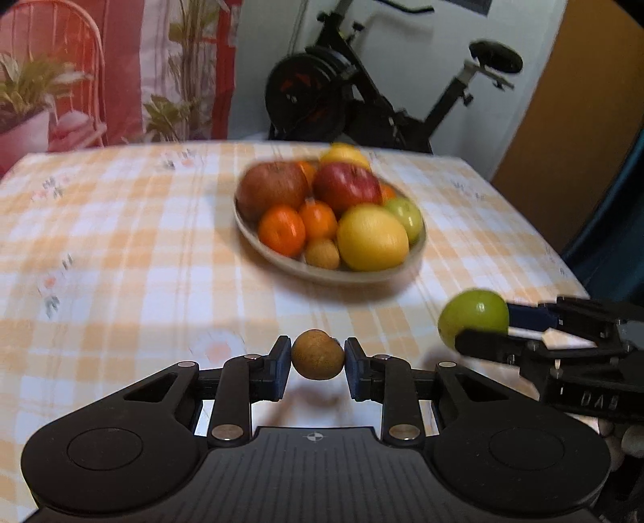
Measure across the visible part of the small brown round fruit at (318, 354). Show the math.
Actual span ~ 2.4 cm
Edges: (302, 376), (331, 338)
Span in pixels = sqrt((331 - 302)**2 + (376 - 338)**2) = 48 px
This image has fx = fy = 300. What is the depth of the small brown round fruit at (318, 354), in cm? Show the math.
Distance from the camera = focal length * actual span / span in pixels = 300 * 2.4 / 48 = 15.0 cm
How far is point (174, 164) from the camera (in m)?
0.345
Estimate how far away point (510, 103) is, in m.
0.953
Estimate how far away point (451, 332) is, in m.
0.173
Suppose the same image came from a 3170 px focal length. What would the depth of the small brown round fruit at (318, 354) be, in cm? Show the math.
Distance from the camera = focal length * actual span / span in pixels = 3170 * 2.4 / 48 = 158.5 cm
